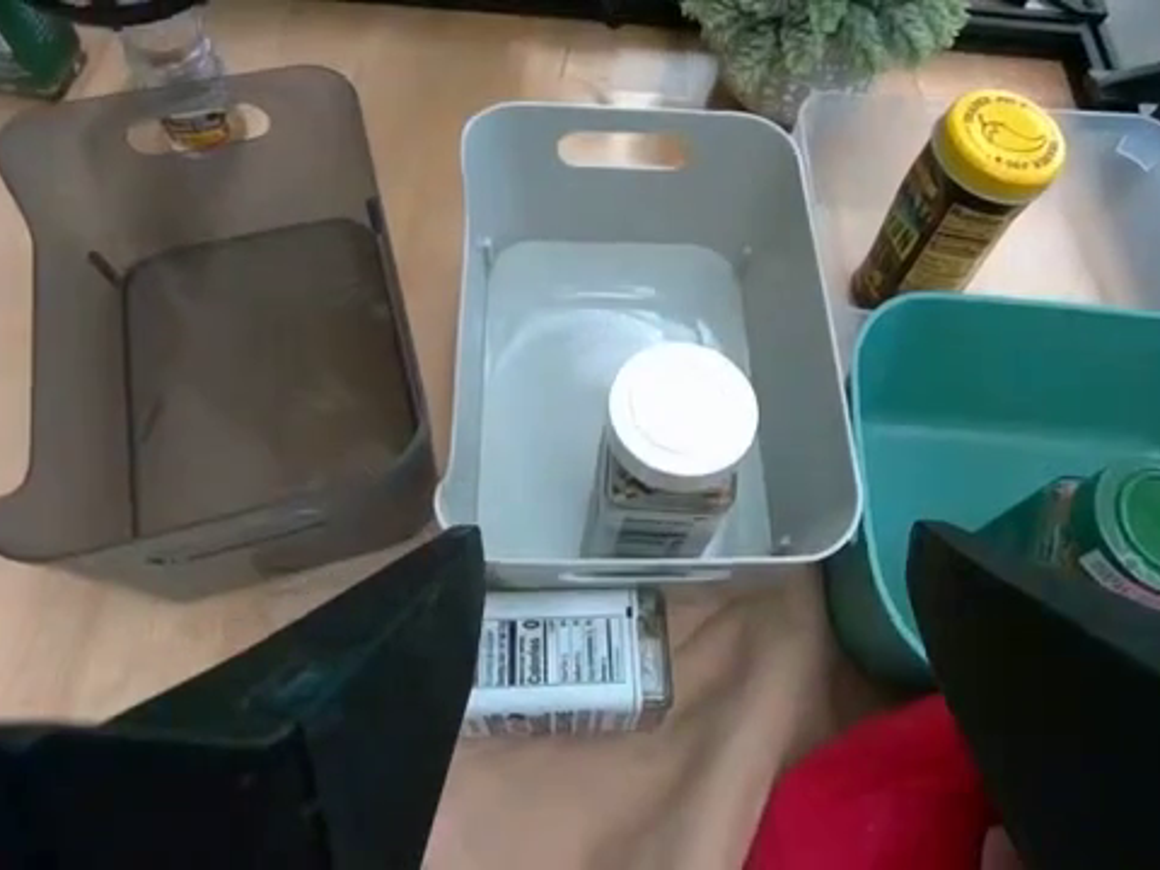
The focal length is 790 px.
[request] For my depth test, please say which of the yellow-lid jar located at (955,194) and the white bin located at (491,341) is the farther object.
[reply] the white bin
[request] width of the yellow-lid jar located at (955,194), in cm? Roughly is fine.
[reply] 5 cm
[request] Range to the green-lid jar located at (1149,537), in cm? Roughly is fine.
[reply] 23 cm
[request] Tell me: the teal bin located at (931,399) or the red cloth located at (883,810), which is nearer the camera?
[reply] the red cloth
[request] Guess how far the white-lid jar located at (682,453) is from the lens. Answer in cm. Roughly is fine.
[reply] 23 cm
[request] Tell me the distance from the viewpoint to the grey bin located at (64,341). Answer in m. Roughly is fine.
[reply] 0.31 m
